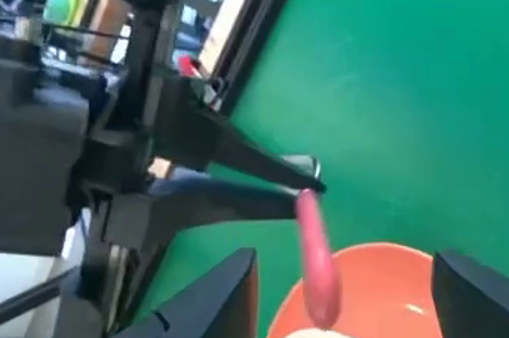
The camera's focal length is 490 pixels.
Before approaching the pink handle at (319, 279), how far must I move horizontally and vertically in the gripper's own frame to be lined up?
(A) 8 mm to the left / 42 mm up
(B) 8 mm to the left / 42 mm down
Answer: (B)
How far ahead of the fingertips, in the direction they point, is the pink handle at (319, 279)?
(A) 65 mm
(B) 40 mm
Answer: (A)
